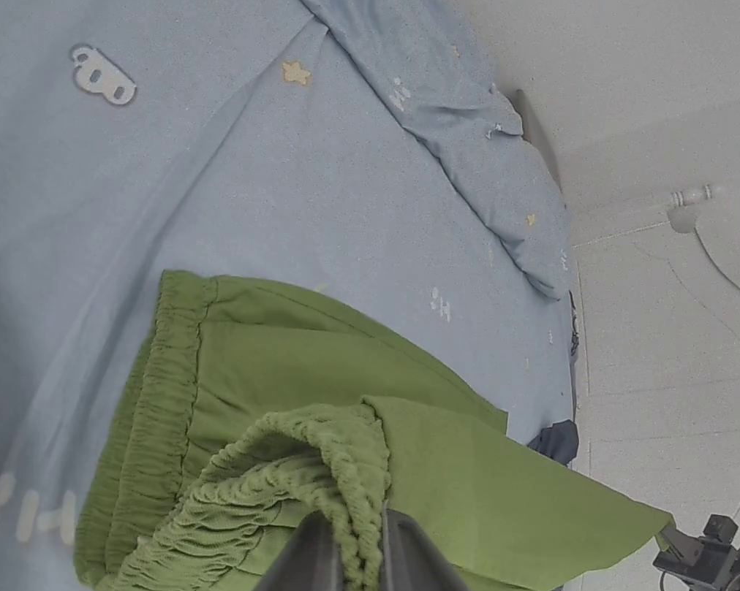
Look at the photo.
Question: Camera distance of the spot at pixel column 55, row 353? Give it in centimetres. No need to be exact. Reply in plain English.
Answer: The estimated depth of the spot at pixel column 55, row 353 from the camera is 15 centimetres.

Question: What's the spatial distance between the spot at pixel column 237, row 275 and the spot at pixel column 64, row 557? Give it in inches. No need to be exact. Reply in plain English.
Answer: As the crow flies, the spot at pixel column 237, row 275 to the spot at pixel column 64, row 557 is 8 inches.

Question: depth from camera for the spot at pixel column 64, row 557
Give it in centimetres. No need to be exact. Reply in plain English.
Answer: The camera sees the spot at pixel column 64, row 557 at a depth of 12 centimetres.

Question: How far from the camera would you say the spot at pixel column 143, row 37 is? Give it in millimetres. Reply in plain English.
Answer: The camera sees the spot at pixel column 143, row 37 at a depth of 216 millimetres.

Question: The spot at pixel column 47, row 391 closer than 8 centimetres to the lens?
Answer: No

